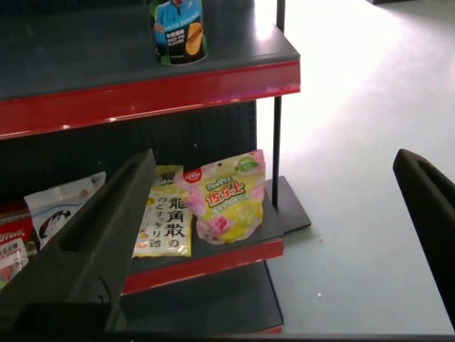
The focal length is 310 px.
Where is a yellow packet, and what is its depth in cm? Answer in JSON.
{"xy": [222, 186], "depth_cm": 62.1}
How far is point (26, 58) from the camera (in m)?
0.413
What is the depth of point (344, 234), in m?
1.451
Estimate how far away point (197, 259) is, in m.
0.683
